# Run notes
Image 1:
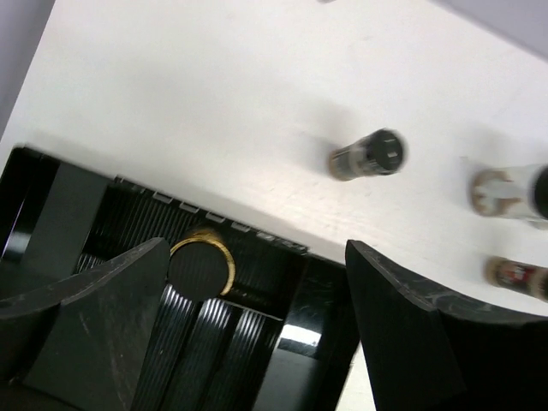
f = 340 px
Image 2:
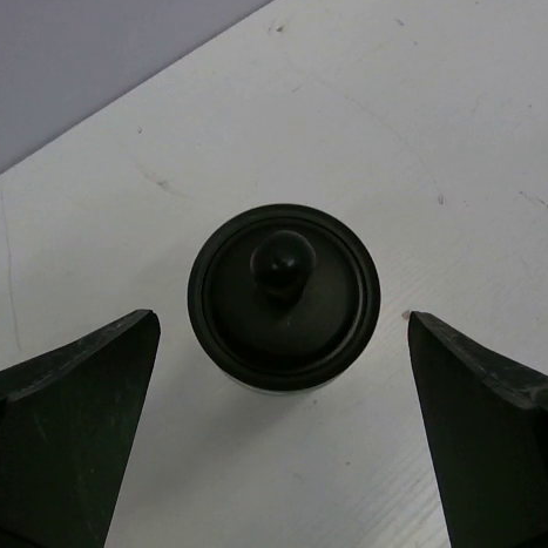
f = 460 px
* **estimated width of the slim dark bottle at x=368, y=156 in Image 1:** 3.5 cm
